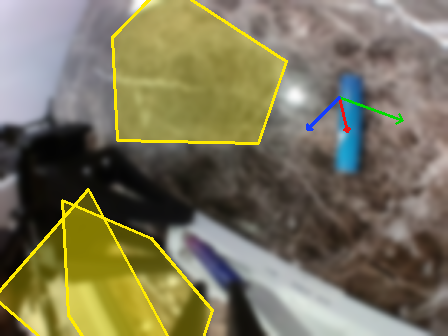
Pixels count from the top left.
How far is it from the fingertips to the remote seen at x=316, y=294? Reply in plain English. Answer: I estimate 0.042 metres.
